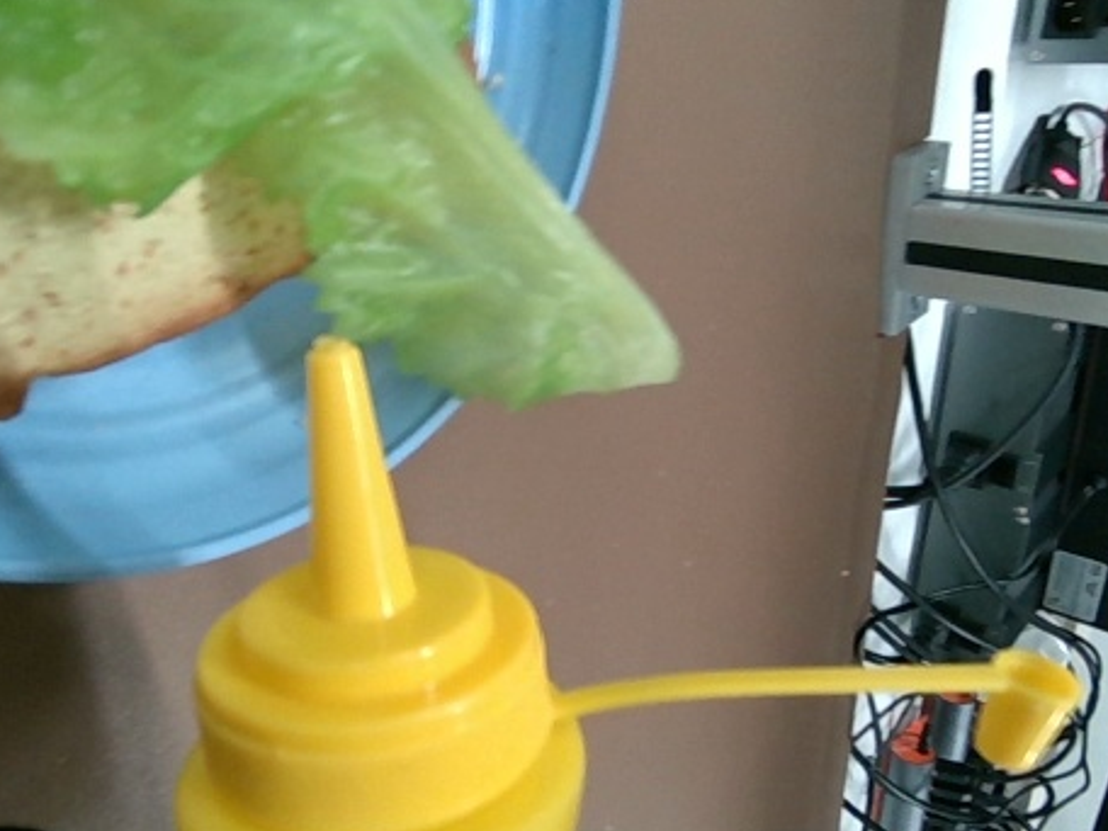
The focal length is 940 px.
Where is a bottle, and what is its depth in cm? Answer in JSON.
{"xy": [377, 800], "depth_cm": 9.3}
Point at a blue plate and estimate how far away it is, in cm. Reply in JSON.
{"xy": [161, 460], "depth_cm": 16.7}
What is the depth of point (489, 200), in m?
0.151
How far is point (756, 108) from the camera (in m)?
0.309
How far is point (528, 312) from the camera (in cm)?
15.9
